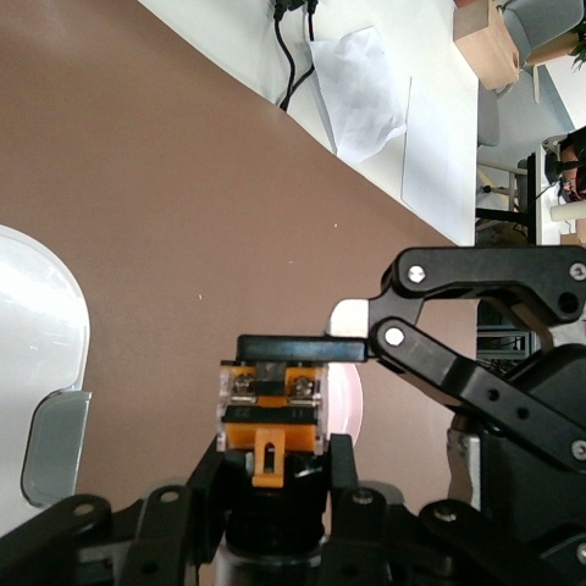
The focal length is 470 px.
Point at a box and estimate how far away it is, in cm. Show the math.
Position in the image: (481, 37)
Edges: (463, 55), (509, 34)
Span in pixels = √((509 - 463)² + (55 - 34)²) = 51 px
Actual span ≈ 13.8 cm
Distance = focal length × actual span / span in pixels = 470 × 13.8 / 51 = 127.2 cm
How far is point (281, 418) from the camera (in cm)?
12.7
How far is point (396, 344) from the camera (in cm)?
14.4
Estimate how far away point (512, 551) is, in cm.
9.6
